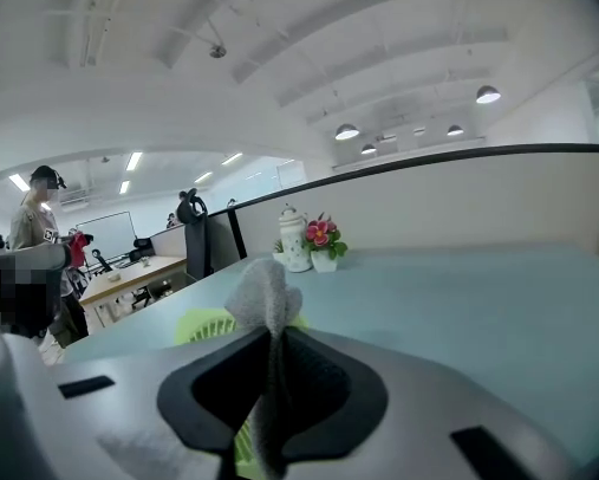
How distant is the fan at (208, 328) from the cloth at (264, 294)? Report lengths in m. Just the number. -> 0.08
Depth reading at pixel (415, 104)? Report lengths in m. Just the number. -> 3.82
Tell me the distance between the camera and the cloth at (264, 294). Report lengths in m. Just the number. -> 0.11
